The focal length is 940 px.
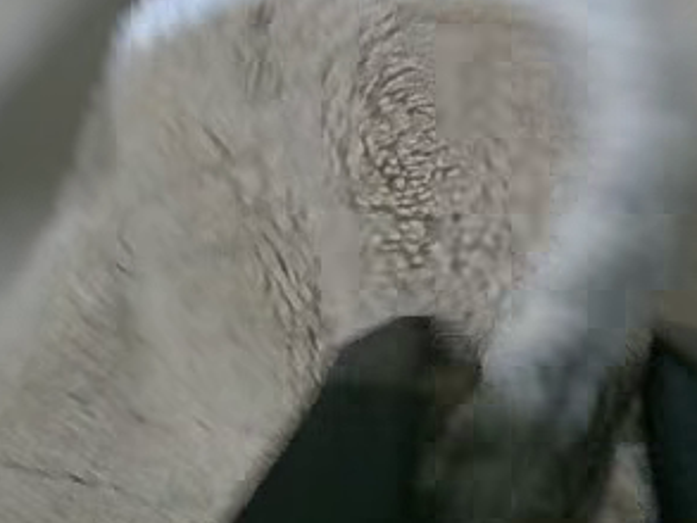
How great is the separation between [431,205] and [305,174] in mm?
17

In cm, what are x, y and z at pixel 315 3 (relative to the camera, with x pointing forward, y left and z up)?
(11.4, 0.4, 3.1)

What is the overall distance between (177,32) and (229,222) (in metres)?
0.027

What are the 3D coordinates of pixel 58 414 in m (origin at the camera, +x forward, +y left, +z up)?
(0.129, 0.038, -0.020)

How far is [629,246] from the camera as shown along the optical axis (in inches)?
3.41

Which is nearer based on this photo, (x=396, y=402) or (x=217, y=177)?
(x=396, y=402)

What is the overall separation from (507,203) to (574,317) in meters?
0.023

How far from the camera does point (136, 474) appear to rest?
0.398 ft

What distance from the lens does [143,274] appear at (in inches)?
5.02

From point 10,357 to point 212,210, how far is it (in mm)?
40

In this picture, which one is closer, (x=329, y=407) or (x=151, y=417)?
(x=329, y=407)

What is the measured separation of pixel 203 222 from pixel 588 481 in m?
0.063

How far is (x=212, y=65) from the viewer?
123 millimetres

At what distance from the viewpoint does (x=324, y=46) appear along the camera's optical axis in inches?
4.45

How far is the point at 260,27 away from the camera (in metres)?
0.118

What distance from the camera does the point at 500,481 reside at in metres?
0.078

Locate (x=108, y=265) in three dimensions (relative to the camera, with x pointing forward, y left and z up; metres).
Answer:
(0.131, 0.033, 0.000)

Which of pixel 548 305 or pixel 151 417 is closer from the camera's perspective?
pixel 548 305

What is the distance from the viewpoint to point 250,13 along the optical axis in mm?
119

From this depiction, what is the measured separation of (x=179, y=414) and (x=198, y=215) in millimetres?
26

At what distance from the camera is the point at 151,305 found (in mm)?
127
